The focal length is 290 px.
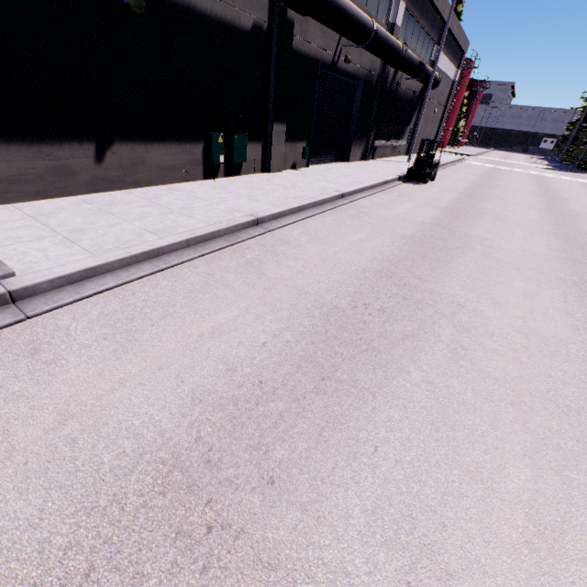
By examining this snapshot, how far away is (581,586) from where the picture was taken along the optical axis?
6.89 ft

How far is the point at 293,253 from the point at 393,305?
250cm

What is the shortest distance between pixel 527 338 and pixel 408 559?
13.3 feet

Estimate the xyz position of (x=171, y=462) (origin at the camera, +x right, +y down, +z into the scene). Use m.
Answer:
(-1.05, 1.45, 2.52)

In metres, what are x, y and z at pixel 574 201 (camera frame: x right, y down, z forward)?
(16.67, -5.47, 17.41)

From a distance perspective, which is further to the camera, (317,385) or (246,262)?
(246,262)

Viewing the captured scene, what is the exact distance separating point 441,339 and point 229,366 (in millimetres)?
3129

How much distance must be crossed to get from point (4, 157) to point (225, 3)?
24.8 ft

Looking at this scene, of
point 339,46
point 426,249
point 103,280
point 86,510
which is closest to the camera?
point 86,510

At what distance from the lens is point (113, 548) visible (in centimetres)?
200

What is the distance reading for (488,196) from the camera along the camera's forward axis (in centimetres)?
1555

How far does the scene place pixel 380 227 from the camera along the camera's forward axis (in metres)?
8.91

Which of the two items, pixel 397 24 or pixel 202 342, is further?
pixel 397 24

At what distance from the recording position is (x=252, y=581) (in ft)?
6.36

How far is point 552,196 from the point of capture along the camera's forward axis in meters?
18.0

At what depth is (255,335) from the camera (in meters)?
4.04

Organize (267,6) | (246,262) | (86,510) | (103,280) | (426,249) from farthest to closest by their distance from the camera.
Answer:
(267,6), (426,249), (246,262), (103,280), (86,510)

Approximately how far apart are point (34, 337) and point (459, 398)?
5.17 metres

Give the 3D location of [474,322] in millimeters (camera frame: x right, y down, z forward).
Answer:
(3040, 485, 4926)

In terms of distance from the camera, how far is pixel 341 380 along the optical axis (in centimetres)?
352

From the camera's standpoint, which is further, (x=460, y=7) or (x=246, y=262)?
(x=460, y=7)

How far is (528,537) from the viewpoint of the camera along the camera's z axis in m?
2.32

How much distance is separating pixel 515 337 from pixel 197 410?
15.8 feet
